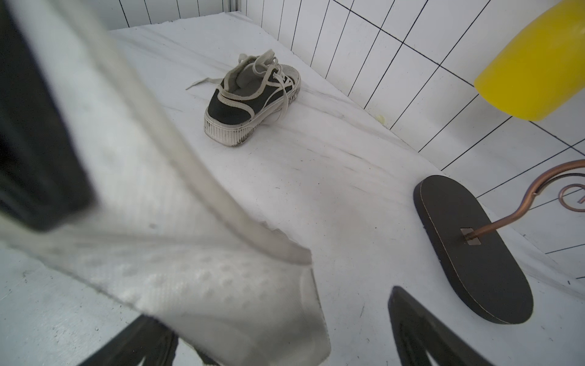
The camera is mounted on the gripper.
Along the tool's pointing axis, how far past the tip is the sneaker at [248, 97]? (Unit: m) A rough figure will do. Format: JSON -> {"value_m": 0.29}
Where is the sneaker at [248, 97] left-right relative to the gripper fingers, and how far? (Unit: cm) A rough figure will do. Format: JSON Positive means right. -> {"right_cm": -6}
